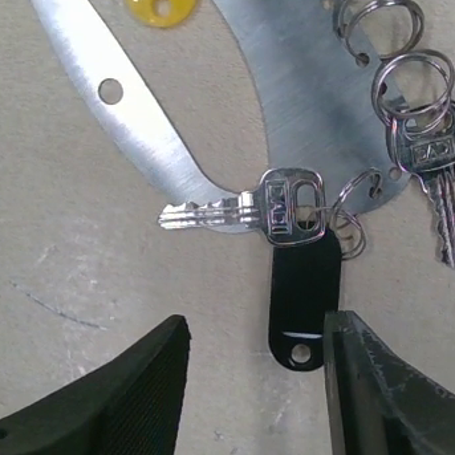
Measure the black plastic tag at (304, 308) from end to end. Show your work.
Physical size ≈ 4.2 cm
Opposite edges: (301, 371), (308, 245)
Size in the image = √((308 - 301)² + (371 - 245)²) = 126 px
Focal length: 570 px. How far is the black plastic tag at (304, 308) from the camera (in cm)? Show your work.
Depth = focal length · physical size / size in the image = 570 · 4.2 / 126 = 19.0 cm
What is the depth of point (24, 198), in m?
0.184
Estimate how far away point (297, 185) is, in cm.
18.1
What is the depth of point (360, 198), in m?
0.182
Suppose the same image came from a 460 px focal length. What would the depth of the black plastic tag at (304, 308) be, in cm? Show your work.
Depth = focal length · physical size / size in the image = 460 · 4.2 / 126 = 15.3 cm
